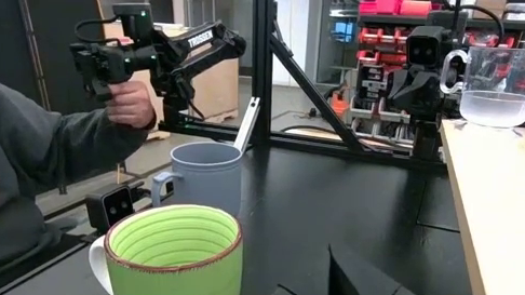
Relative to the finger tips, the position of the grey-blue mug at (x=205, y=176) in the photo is higher.
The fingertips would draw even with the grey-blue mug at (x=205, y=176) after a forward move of 30.7 cm.
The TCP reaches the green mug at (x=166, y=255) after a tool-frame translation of 10.7 cm to the left, 8.3 cm down and 14.0 cm forward.
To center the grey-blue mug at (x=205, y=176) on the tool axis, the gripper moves 11.4 cm to the left and 7.2 cm down.
